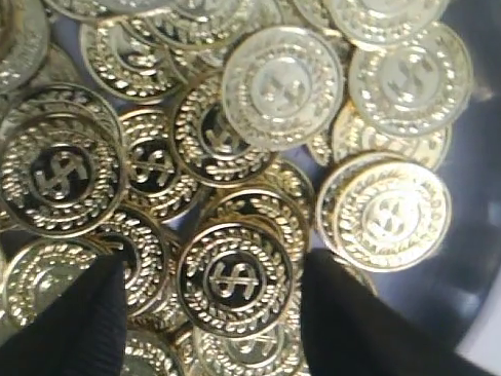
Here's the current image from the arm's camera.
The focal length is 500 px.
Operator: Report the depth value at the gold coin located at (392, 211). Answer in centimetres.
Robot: About 14.7 centimetres from the camera.
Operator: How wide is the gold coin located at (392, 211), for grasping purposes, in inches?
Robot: Roughly 1.3 inches.
